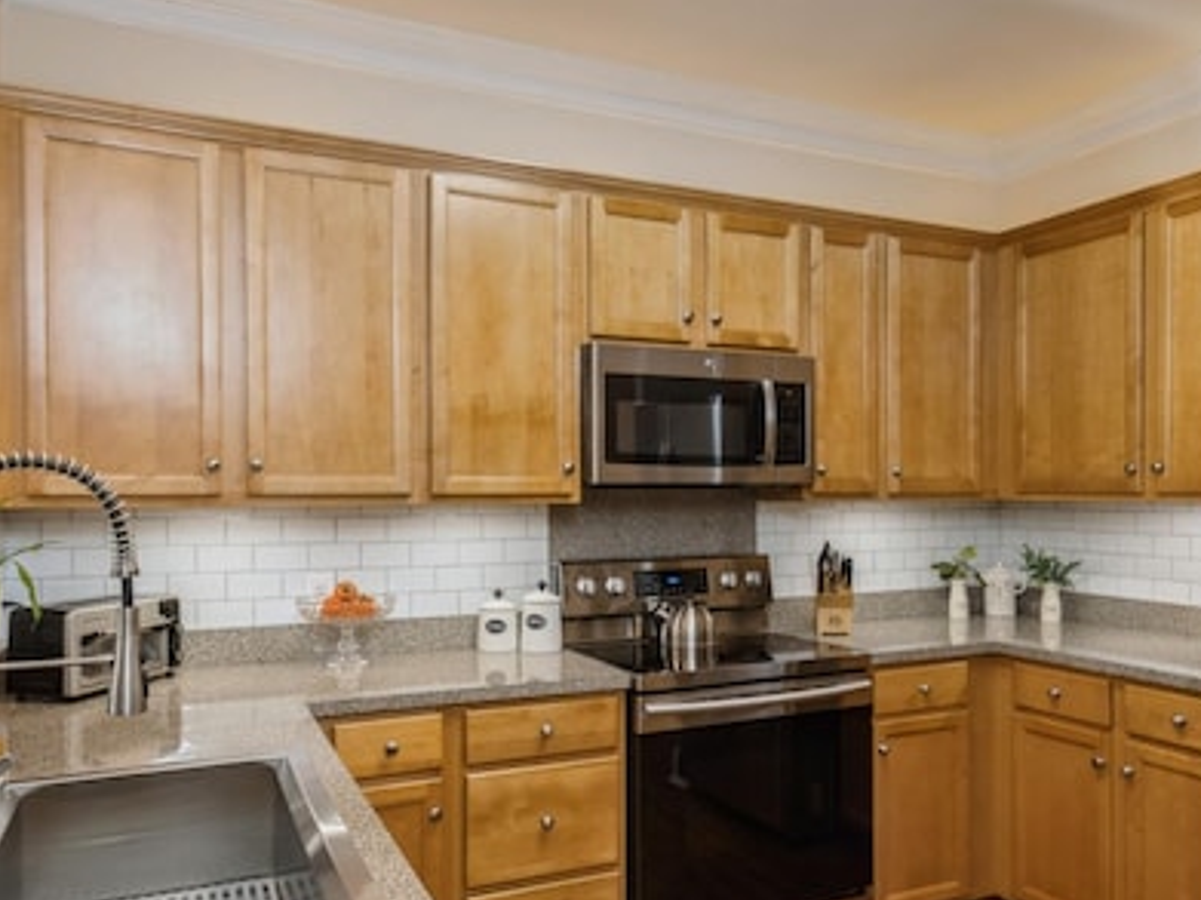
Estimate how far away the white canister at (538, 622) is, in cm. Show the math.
Endpoints: (541, 581), (541, 654)
Actual span ≈ 21.4 cm
Apparent span = 654 − 581 = 73 px
Focal length ≈ 1010 px
Depth = focal length × actual span ÷ apparent span = 1010 × 21.4 ÷ 73 = 296.1 cm
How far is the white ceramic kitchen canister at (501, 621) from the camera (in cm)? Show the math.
Endpoints: (498, 589), (498, 653)
Actual span ≈ 18.8 cm
Apparent span = 653 − 589 = 64 px
Depth = focal length × actual span ÷ apparent span = 1010 × 18.8 ÷ 64 = 296.7 cm
